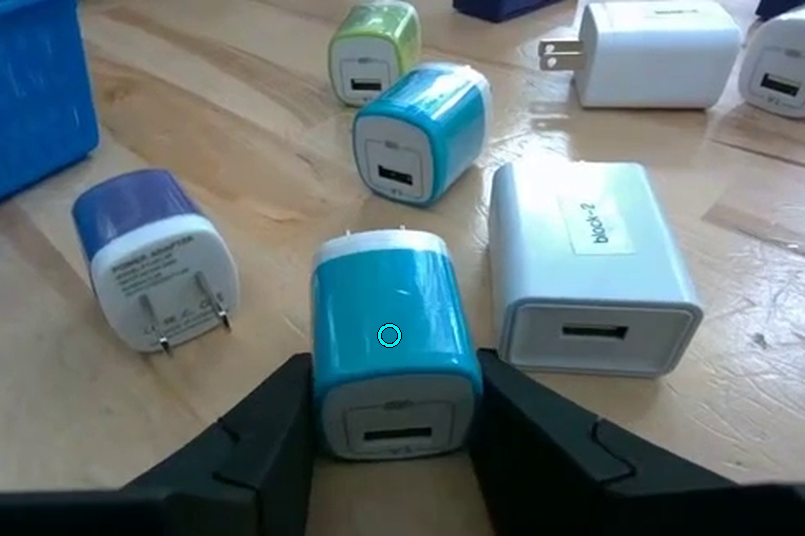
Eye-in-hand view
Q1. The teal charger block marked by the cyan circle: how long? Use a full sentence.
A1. The span of the teal charger block marked by the cyan circle along its longest direction is 0.044 m.

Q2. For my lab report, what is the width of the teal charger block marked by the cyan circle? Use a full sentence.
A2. The teal charger block marked by the cyan circle measures 0.027 m across.

